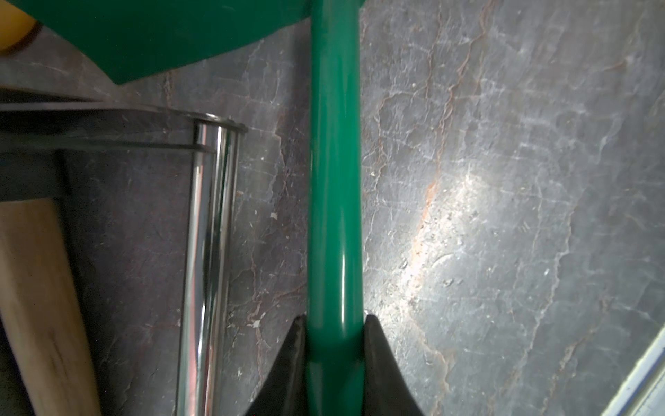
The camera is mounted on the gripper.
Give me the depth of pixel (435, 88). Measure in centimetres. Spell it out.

thirteen centimetres

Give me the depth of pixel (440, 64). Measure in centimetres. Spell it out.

thirteen centimetres

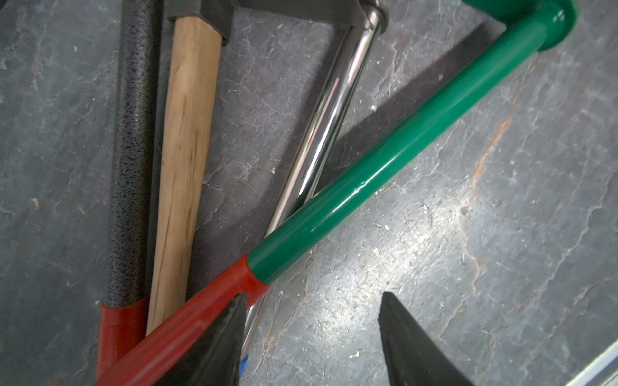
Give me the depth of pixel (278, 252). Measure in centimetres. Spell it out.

twelve centimetres

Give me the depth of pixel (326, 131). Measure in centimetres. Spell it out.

fourteen centimetres

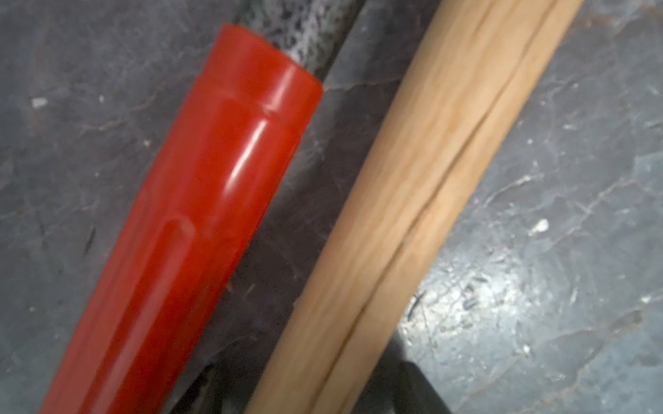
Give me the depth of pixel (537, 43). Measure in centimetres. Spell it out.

seven centimetres

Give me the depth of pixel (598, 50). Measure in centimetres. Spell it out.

nine centimetres

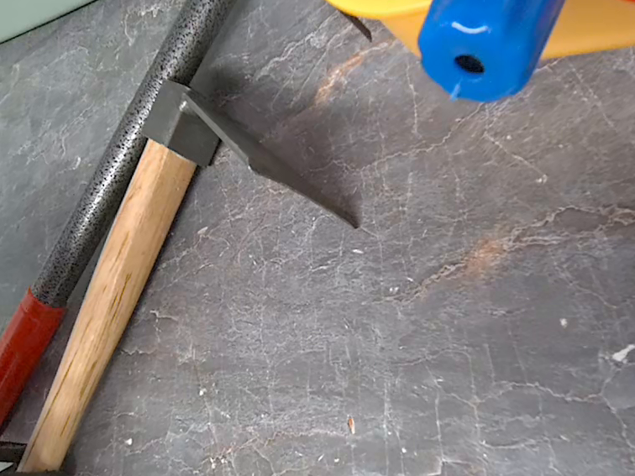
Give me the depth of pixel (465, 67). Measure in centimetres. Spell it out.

thirteen centimetres

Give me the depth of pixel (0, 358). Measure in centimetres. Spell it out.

thirty-four centimetres

